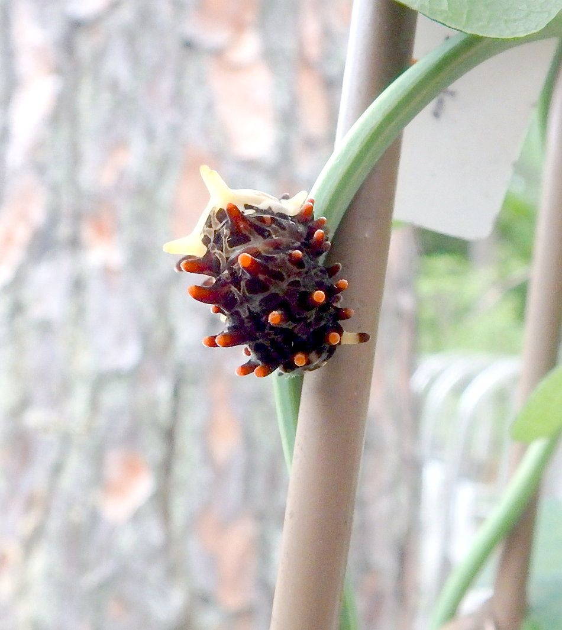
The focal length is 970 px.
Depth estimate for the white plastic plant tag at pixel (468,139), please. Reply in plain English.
Measured from the camera, the white plastic plant tag at pixel (468,139) is 0.140 m away.
